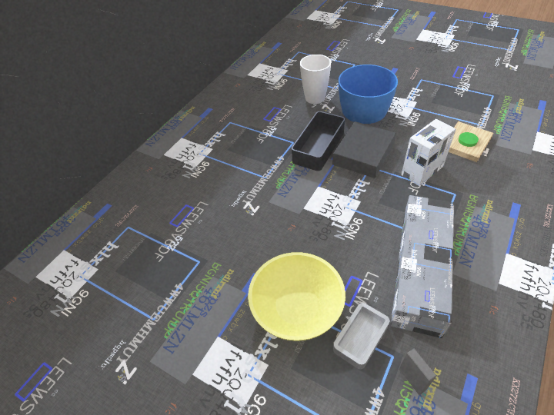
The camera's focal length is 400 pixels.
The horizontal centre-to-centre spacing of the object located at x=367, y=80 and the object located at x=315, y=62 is 11.0 cm.
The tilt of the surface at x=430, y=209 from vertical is 90 deg.
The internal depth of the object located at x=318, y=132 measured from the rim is 3.2 cm.
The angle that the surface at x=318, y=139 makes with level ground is 0 deg.
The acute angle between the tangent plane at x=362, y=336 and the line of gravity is 90 deg.
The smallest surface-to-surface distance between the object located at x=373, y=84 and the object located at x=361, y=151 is 2.5 cm.
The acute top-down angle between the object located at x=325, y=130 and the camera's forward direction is 32 deg.
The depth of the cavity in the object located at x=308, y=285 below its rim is 3.3 cm.
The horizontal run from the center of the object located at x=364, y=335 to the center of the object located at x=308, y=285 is 9.3 cm.
